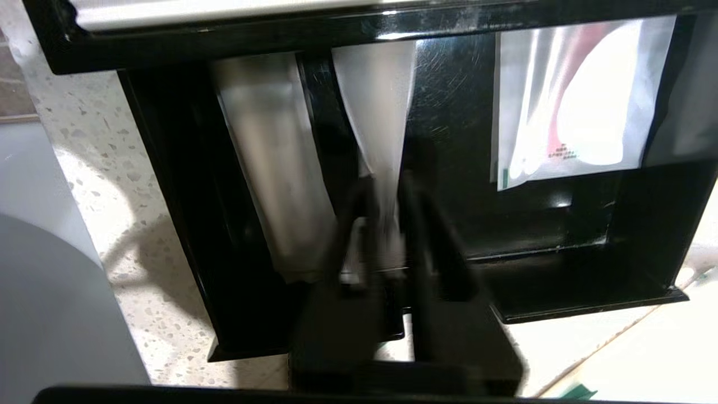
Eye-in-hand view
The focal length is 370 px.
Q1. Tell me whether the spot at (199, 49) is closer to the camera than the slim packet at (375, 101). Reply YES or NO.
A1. YES

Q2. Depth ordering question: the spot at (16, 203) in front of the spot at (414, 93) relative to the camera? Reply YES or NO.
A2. NO

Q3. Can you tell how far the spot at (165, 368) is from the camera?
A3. 213 mm

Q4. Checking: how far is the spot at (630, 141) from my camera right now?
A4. 154 mm

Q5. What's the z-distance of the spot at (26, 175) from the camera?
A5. 379 mm

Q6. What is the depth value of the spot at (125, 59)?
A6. 88 mm

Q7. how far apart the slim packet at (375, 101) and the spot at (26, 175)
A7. 440 mm

